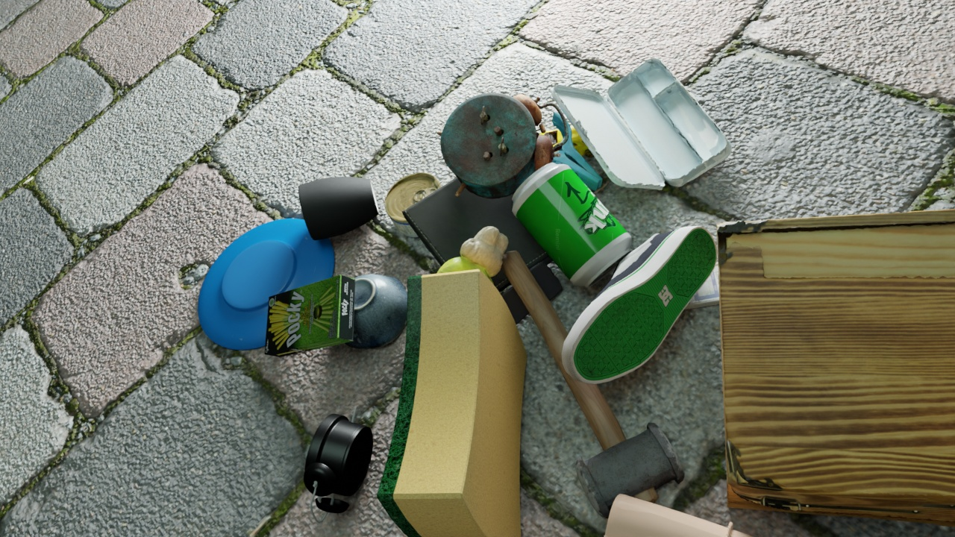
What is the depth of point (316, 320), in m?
0.874
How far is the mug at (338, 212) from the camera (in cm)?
100.4
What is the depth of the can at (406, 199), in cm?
96.8
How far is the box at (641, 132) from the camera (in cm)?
90.7
